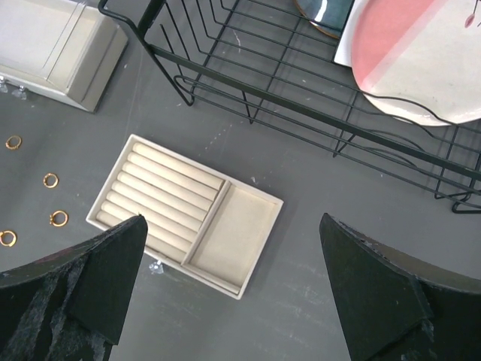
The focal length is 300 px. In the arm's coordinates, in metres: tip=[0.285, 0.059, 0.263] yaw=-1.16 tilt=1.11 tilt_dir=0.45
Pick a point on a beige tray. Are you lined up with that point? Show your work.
Beige tray: pixel (211, 221)
Going straight down, the gripper lands at: (249, 242)
Error right in the picture ≈ -0.052 m
Error up in the picture ≈ 0.027 m
Picture right, in the arm's axes = (cos(yaw), sin(yaw)) = (cos(-1.16), sin(-1.16)) = (0.399, -0.917)
Picture up, in the arm's axes = (-sin(yaw), cos(yaw)) = (0.917, 0.399)
Move = error right × picture right + error up × picture up = -0.052 × (0.399, -0.917) + 0.027 × (0.917, 0.399) = (0.004, 0.058) m
Goal = tip + move = (0.285, 0.059) + (0.004, 0.058) = (0.289, 0.117) m
Length of the move = √(0.004² + 0.058²) = 0.058 m
Lined up (within 0.02 m)? 0.058 ≥ 0.02, so no
